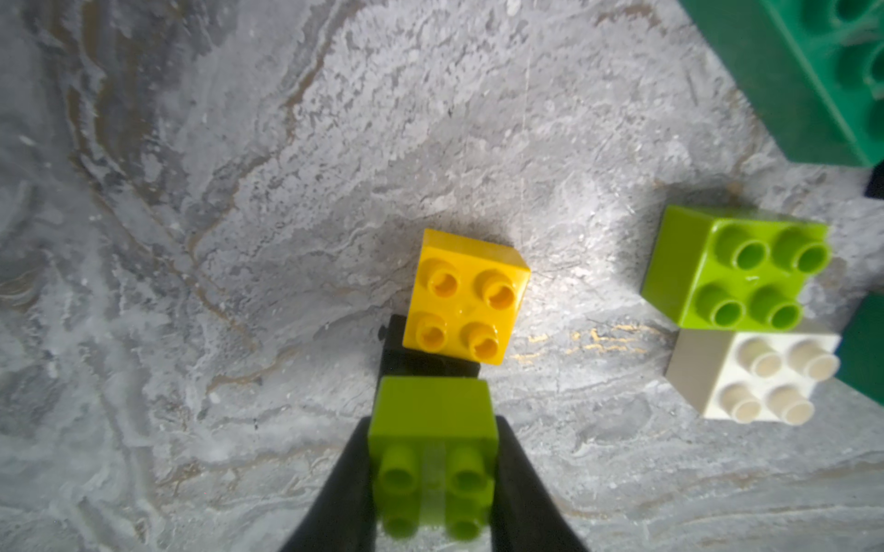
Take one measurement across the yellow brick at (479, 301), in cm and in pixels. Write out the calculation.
Real size ≈ 2.9 cm
Opposite edges: (414, 287), (518, 310)
Size in pixels = √((518 − 414)² + (310 − 287)²) = 107 px
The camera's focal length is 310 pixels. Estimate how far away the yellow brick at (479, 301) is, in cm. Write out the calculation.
Depth = focal length × real size / size in pixels = 310 × 2.9 / 107 = 8.4 cm
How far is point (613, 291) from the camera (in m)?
0.11
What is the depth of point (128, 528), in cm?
15.4
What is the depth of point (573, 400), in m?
0.13
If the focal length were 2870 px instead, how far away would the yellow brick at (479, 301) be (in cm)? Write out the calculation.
Depth = focal length × real size / size in pixels = 2870 × 2.9 / 107 = 77.8 cm
